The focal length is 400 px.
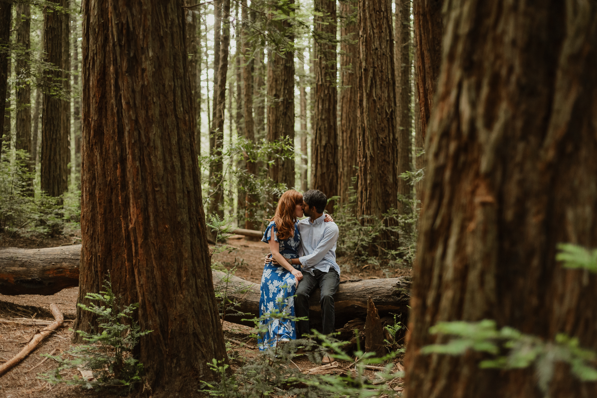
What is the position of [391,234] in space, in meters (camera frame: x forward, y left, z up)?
(9.30, -2.15, -0.81)

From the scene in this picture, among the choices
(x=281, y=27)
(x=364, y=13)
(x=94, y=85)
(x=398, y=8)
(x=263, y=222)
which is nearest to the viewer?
(x=94, y=85)

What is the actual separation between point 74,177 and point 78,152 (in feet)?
14.1

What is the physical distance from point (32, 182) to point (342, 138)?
9.64 m

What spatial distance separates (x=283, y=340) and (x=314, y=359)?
100 centimetres

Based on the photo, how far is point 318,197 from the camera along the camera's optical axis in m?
5.31

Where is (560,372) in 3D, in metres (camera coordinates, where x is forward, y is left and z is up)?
(1.26, -0.82, -0.54)

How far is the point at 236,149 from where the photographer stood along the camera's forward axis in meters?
9.08

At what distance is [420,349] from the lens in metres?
1.39

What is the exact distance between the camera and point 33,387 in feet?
11.1

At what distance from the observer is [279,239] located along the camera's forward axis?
17.1 ft

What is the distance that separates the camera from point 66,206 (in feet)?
34.6

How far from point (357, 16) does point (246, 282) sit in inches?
297

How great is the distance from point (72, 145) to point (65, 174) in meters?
15.7

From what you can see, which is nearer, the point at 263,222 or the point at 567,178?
the point at 567,178

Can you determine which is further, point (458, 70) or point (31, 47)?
point (31, 47)

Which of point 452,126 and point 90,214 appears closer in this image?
point 452,126

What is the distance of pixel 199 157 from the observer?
9.07m

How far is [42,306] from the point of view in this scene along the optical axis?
5.80m

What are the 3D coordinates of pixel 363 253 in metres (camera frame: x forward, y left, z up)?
(9.43, -1.51, -1.28)

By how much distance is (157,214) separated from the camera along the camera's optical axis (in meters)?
3.17

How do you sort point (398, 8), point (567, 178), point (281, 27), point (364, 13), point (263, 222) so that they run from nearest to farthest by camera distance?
1. point (567, 178)
2. point (281, 27)
3. point (364, 13)
4. point (263, 222)
5. point (398, 8)

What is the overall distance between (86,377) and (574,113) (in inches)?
152
